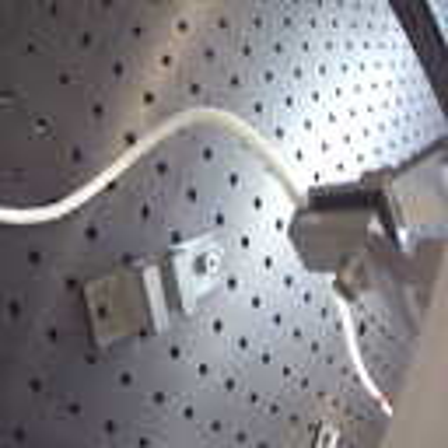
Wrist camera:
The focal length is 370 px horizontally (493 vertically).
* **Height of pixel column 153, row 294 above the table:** 3 cm
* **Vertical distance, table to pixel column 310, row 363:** 0 cm
